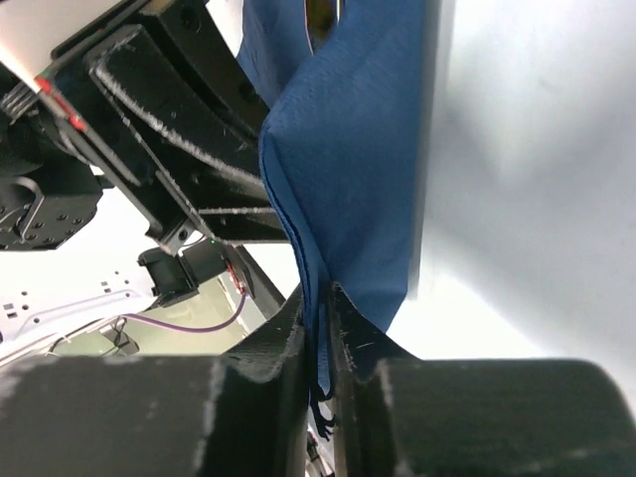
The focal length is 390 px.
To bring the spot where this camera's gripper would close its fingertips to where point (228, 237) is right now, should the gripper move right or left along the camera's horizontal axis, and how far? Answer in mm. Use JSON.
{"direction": "left", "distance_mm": 46}

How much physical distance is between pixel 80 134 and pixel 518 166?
156 mm

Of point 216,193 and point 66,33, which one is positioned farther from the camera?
point 216,193

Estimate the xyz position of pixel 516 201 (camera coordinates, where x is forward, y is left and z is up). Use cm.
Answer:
(10.8, -5.4, 1.1)

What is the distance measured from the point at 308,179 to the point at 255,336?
0.051m

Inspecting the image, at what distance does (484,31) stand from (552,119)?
1.06 inches

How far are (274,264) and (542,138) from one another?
1.137 feet

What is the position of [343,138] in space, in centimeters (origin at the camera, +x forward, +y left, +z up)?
(11.6, -0.6, 3.0)

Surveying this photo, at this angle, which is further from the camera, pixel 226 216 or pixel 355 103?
pixel 226 216

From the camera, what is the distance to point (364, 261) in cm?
14.4

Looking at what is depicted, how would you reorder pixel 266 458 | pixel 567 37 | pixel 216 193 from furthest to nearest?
pixel 216 193
pixel 567 37
pixel 266 458

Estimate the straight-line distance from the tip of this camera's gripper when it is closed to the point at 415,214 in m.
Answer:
0.046

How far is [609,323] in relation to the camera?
0.100m

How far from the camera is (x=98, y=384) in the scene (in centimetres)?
3.3

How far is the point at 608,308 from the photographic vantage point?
3.89 inches

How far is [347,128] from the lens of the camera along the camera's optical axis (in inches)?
4.51

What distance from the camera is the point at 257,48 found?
0.179 meters

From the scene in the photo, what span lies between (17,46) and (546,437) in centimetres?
16.7

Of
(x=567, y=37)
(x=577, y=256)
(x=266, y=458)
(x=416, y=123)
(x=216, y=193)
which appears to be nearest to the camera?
(x=266, y=458)

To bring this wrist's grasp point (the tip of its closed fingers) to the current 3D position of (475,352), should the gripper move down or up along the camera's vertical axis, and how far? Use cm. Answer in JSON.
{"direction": "down", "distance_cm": 2.9}

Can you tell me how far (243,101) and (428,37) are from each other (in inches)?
3.08

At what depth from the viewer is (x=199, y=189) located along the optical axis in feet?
0.575

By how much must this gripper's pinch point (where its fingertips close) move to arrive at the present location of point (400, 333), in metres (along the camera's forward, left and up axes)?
(0.065, -0.045, -0.034)

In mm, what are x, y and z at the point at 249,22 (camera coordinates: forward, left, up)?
(174, 33, 99)

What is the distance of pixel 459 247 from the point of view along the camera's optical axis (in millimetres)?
137

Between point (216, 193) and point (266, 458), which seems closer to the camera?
point (266, 458)

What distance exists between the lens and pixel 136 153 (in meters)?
0.155
